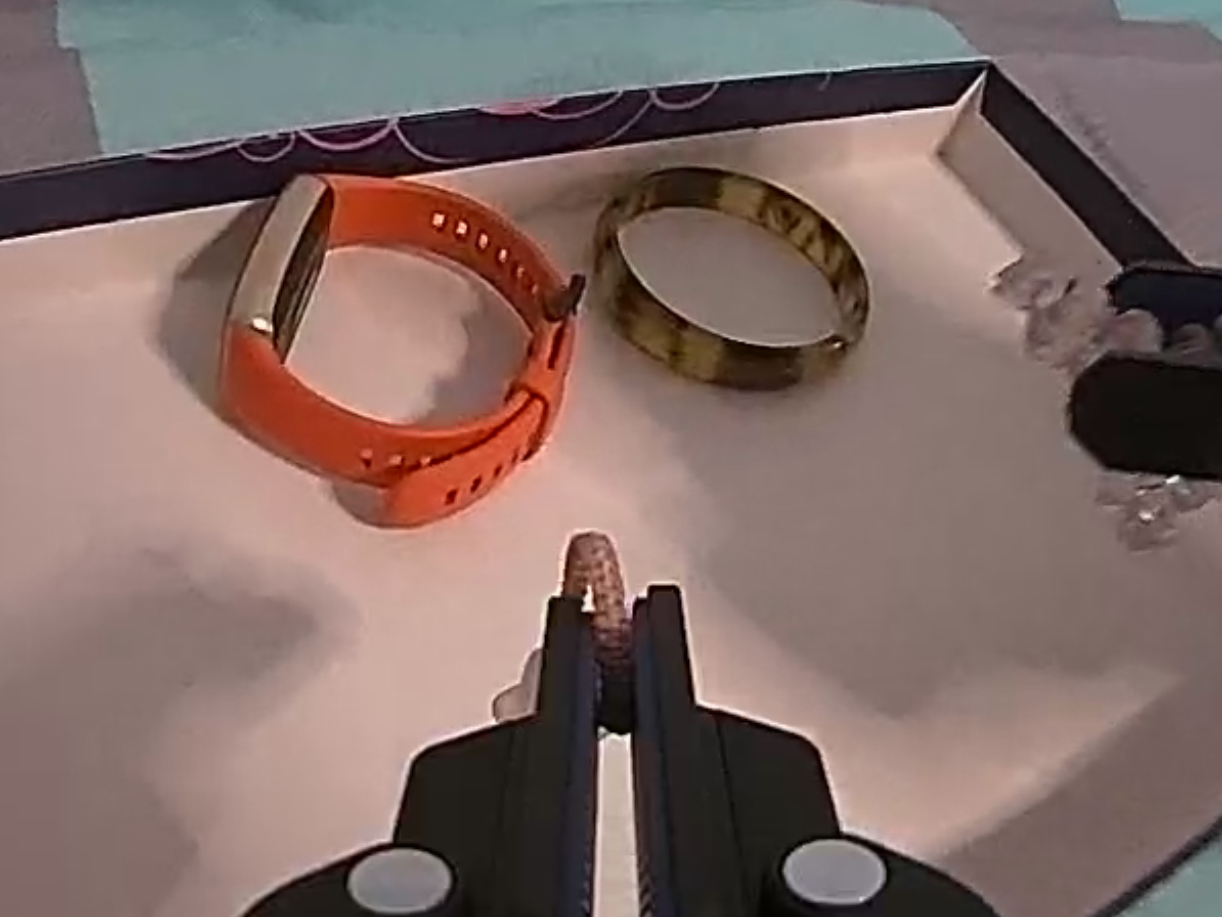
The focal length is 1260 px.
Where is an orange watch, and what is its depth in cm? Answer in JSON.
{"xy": [424, 471], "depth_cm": 20.2}
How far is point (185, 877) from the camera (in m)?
0.157
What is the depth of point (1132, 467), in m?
0.170
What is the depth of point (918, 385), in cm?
26.8
